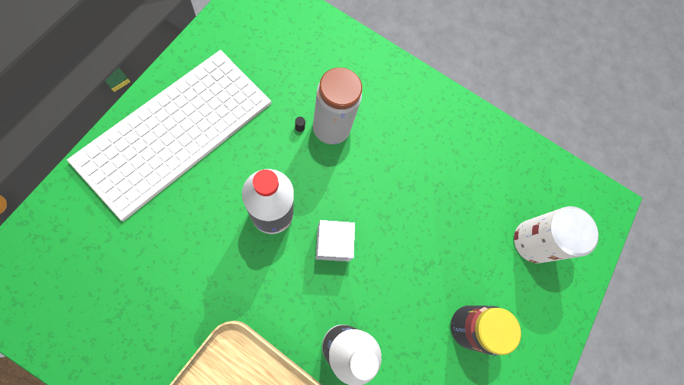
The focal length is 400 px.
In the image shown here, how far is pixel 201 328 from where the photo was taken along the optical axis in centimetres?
59.1

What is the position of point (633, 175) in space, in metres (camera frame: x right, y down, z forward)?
(1.279, -0.075, 1.765)

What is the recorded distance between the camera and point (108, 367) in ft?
1.848

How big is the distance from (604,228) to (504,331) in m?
0.323

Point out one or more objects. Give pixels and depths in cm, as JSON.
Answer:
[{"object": "can", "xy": [556, 235], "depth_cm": 57.8}, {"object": "bottle", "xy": [269, 200], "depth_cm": 49.9}, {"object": "block", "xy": [335, 241], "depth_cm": 59.5}]

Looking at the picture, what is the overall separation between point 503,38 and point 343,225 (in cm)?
166.1

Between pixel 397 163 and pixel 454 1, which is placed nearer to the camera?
pixel 397 163

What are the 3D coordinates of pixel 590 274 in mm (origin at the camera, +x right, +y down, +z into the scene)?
(423, 140, 686)

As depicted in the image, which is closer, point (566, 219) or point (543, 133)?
point (566, 219)

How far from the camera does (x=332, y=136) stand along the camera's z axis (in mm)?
652

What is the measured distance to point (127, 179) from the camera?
2.035 ft

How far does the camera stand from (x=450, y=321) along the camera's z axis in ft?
2.090

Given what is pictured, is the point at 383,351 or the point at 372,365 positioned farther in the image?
the point at 383,351

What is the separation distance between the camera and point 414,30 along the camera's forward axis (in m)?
1.825

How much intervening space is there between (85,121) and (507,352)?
135.7cm

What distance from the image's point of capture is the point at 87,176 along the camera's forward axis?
614mm

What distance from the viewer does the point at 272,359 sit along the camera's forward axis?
23.17 inches

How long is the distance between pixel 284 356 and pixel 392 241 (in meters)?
0.241
